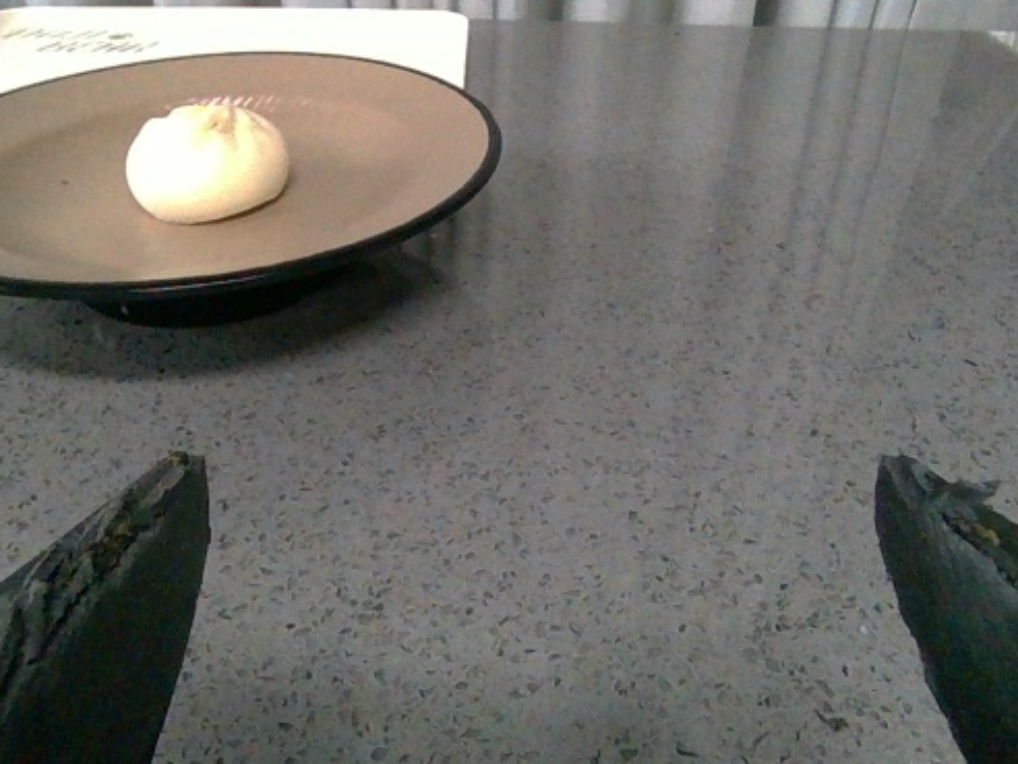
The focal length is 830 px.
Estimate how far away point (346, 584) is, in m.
0.183
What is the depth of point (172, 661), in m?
0.091
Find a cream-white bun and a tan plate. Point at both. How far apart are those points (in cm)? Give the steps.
Cream-white bun: pixel (210, 160), depth: about 29.0 cm
Tan plate: pixel (3, 199), depth: about 31.0 cm
Offset across the image: about 8.6 cm
Depth offset = 31.0 - 29.0 = 2.0 cm
Straight-line distance = sqrt(offset across the image^2 + depth offset^2) = sqrt(8.6^2 + 2.0^2) = 8.8 cm
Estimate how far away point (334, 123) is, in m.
0.370
